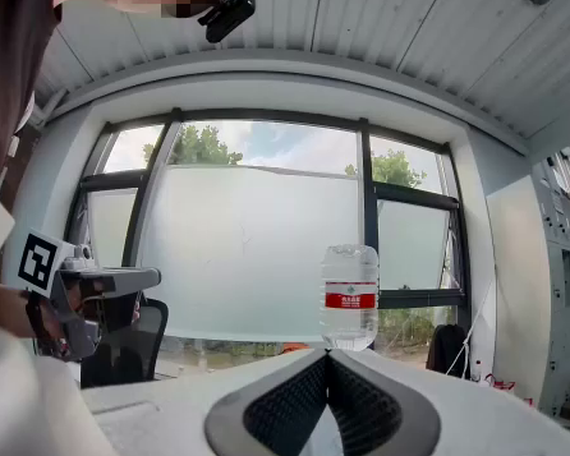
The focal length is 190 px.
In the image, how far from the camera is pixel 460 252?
3.787ft

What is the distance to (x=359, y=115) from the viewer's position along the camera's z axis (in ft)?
4.866

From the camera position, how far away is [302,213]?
1.369 m

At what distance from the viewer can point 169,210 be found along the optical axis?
56.51 inches

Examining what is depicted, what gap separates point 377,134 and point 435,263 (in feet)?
4.040

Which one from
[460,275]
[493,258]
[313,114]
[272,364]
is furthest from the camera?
[313,114]

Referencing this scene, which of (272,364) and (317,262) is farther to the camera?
(317,262)

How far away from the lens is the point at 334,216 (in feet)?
4.439

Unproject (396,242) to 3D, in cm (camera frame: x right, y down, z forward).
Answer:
(81.8, 8.9, 126.5)

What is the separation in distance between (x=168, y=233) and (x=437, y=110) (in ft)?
7.851

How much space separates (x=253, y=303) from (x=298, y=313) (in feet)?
0.981

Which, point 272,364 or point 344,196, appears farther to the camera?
point 344,196

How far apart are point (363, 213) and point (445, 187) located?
3.287 feet

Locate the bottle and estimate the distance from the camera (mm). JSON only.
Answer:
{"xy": [350, 296], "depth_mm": 636}

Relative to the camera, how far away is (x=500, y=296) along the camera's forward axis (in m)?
0.745

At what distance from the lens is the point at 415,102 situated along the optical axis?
1.266 metres

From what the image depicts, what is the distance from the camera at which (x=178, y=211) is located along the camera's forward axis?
1427 mm

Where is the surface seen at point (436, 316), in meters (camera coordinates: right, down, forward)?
(1.176, 0.686, 1.118)
